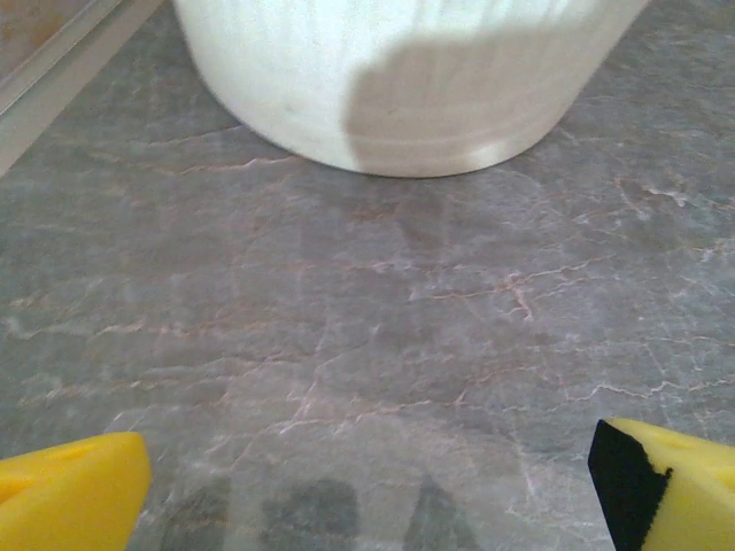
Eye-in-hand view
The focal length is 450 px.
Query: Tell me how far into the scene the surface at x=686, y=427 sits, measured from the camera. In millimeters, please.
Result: The depth is 169 mm.
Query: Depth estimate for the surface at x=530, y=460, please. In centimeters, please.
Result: Maybe 15.8 cm.
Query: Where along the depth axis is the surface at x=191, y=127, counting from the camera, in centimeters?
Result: 21.5 cm, roughly.
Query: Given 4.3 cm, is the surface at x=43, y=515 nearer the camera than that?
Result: Nope
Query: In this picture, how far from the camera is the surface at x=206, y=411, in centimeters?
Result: Looks like 15.6 cm.
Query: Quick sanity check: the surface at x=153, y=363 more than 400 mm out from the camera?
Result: Nope
